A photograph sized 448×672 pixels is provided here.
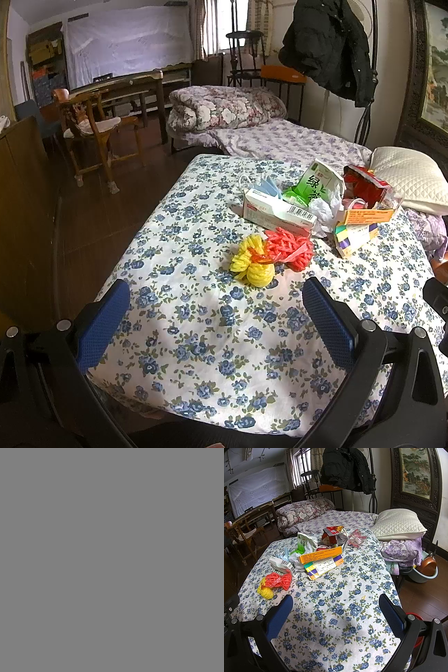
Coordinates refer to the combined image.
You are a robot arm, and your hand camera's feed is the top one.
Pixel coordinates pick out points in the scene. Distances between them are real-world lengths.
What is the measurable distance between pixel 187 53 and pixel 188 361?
3.713 meters

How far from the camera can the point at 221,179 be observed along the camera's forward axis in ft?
1.331

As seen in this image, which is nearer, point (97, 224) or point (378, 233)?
point (378, 233)

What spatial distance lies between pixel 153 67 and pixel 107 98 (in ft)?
5.464

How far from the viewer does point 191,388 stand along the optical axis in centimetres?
14.7

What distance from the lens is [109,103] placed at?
1.600 m

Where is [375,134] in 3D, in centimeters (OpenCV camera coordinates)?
(107.1, -61.4, 111.5)

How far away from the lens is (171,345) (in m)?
0.179

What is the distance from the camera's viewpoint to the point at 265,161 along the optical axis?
1.505ft

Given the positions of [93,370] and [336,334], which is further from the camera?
[93,370]

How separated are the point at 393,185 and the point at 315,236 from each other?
49.2cm

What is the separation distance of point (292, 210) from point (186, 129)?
3.722 feet

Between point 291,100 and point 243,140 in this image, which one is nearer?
point 243,140

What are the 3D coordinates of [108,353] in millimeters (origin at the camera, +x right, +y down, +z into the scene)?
(-116, 133, 163)

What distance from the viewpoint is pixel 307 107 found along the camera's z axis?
155.5 cm

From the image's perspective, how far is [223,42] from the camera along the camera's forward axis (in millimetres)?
2188

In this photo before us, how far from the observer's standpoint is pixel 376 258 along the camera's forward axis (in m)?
0.251
